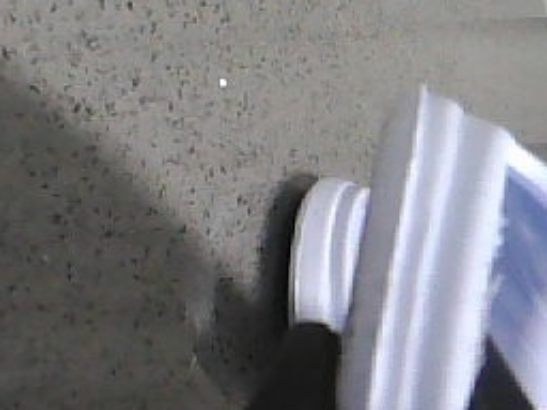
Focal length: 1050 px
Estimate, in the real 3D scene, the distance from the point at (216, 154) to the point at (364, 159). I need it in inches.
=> 4.5 inches
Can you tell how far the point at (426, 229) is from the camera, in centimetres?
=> 9.5 centimetres
